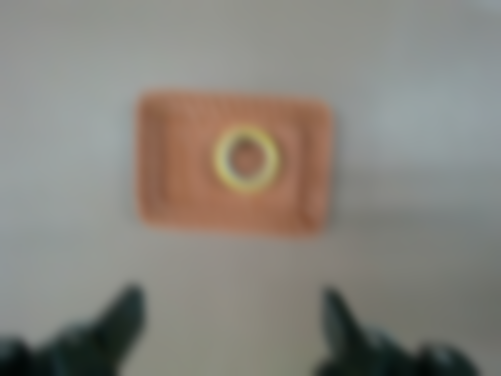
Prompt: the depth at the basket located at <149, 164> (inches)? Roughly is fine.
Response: 22

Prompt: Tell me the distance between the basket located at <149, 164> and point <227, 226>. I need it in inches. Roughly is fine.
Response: 7

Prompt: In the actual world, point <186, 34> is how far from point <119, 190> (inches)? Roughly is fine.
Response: 13

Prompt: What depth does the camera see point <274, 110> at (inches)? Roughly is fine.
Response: 21

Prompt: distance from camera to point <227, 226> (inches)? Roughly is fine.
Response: 22

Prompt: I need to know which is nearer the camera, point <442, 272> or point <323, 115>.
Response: point <323, 115>

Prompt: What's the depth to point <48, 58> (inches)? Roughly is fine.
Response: 23

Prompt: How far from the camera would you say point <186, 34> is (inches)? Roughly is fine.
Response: 22

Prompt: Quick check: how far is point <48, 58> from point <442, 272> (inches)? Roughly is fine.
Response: 35

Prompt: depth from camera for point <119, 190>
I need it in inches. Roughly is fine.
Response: 24

